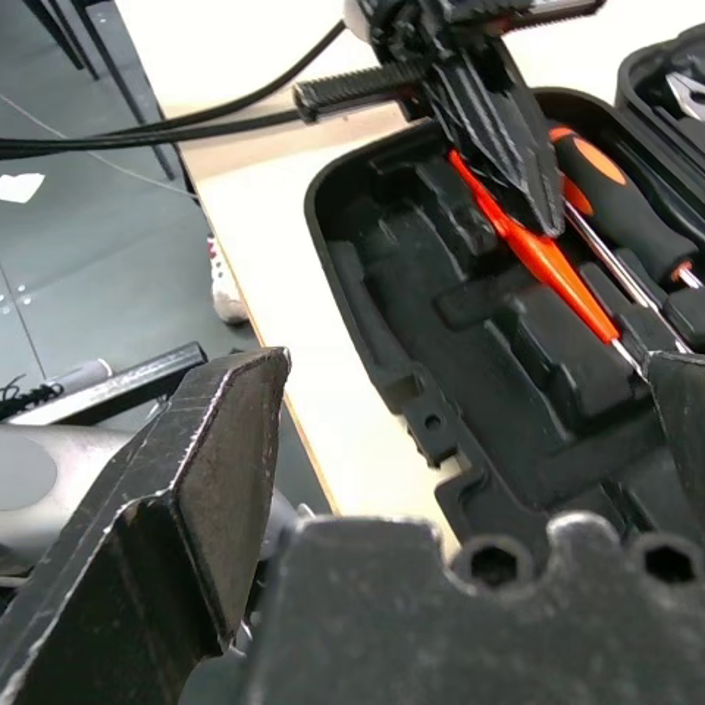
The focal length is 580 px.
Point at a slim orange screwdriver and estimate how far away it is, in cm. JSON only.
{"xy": [539, 253], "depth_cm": 21.1}
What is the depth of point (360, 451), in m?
0.191
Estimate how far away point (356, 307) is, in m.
0.199
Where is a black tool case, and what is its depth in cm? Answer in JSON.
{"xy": [473, 351], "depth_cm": 21.0}
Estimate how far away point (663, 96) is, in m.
0.265
